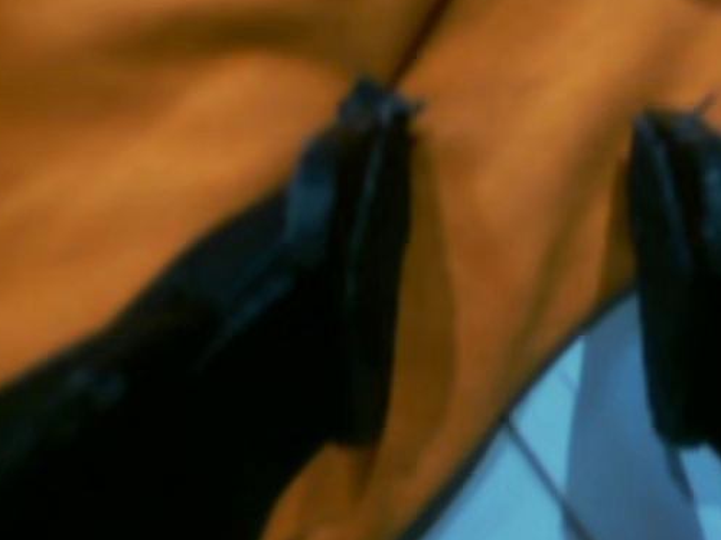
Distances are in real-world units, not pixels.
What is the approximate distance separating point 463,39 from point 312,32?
0.024m

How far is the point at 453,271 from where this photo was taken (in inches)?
4.61

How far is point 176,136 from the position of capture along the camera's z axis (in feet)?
0.402

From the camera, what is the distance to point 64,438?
0.066 metres

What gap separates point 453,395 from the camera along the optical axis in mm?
116

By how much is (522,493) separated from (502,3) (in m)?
0.079

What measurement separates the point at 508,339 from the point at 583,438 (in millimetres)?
22

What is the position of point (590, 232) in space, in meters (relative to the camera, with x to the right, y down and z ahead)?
(0.035, -0.006, 0.117)

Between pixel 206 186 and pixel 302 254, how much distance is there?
0.134 feet

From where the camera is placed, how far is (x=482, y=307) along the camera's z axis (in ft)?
0.378

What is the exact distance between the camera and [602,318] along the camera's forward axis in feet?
0.390

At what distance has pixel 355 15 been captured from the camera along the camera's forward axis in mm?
120

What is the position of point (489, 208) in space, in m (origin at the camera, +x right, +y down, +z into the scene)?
(0.019, -0.009, 0.116)

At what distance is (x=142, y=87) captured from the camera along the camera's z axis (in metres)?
0.124

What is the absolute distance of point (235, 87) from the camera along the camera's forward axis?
0.122 m

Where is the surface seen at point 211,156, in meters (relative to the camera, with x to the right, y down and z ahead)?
(-0.021, -0.017, 0.120)
